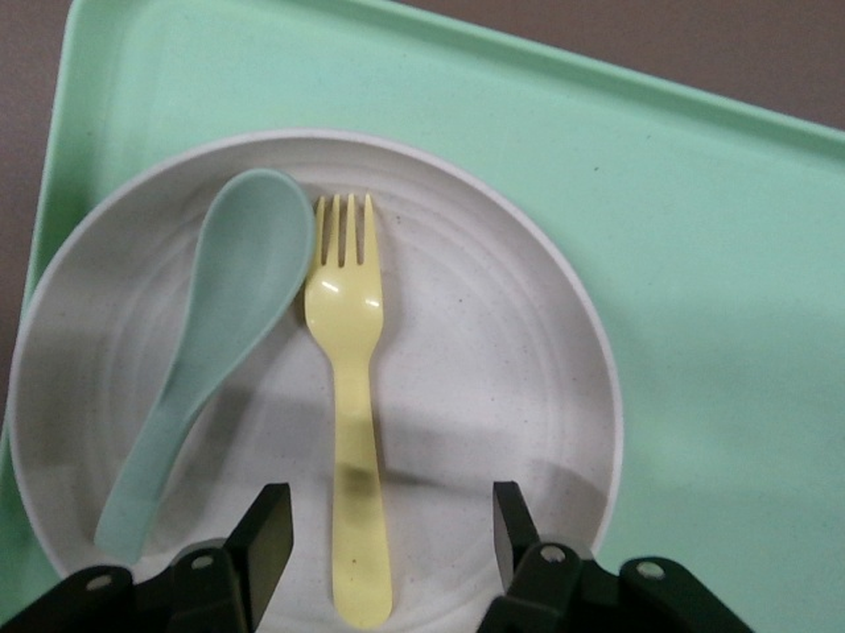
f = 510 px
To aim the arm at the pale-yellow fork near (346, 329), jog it 0.02 m left and 0.05 m up.
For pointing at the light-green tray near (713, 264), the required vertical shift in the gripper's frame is up.
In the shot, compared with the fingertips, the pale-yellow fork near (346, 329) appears higher.
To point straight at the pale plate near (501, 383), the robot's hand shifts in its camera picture up.
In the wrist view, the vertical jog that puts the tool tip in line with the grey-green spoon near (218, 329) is 0.05 m up.
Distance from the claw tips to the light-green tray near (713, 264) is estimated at 0.14 m.
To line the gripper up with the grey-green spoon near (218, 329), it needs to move 0.06 m left.
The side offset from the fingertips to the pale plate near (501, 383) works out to 0.04 m right.
